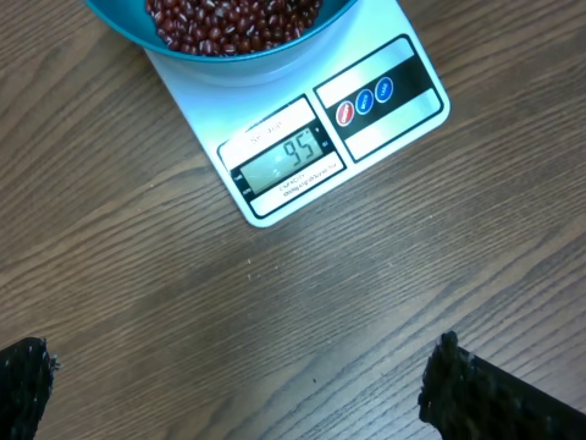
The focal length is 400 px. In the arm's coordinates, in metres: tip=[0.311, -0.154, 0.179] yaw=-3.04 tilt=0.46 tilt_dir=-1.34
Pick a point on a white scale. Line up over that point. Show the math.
White scale: pixel (293, 130)
Going straight down, the gripper lands at: (261, 268)
Gap right in the picture ≈ 0.021 m
Gap up in the picture ≈ 0.092 m
Picture right, in the arm's axes = (cos(yaw), sin(yaw)) = (cos(-3.04), sin(-3.04)) = (-0.995, -0.101)
Picture up, in the arm's axes = (-sin(yaw), cos(yaw)) = (0.101, -0.995)
Move = gap right × picture right + gap up × picture up = 0.021 × (-0.995, -0.101) + 0.092 × (0.101, -0.995) = (-0.012, -0.094) m
Target = tip + move = (0.311, -0.154) + (-0.012, -0.094) = (0.299, -0.248) m
Length of the move = √((-0.012)² + (-0.094)²) = 0.095 m
Already lined up (within 0.02 m)? 0.095 ≥ 0.02, so no
